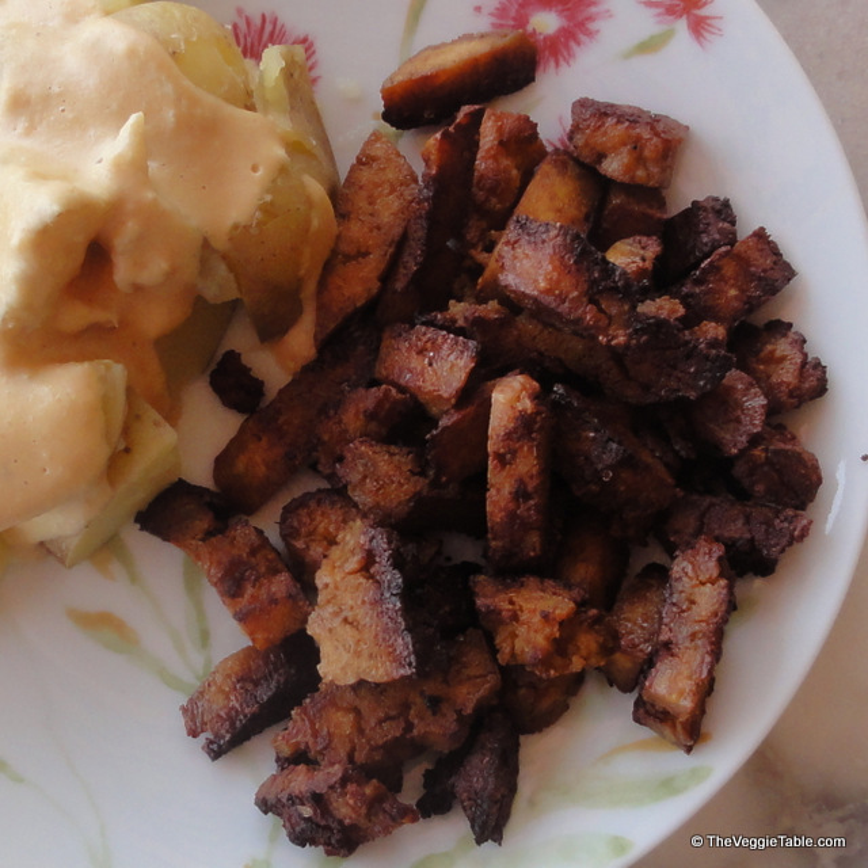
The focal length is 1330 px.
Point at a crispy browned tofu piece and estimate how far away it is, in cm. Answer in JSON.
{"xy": [393, 712], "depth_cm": 26.5}
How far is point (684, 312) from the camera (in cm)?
27.0
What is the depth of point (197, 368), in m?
0.293
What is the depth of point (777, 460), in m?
0.264
